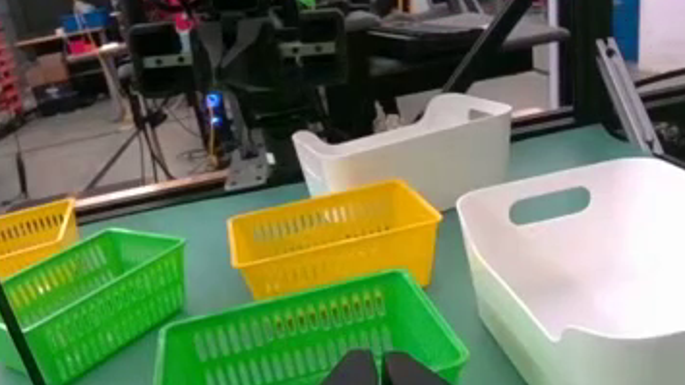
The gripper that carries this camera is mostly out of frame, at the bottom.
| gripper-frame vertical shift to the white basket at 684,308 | 0.105 m down. |
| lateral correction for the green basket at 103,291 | Left. |
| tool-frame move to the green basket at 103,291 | 0.175 m left, 0.122 m down and 0.340 m forward. |
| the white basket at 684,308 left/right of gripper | Right. |
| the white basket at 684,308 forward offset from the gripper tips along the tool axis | 0.270 m. |
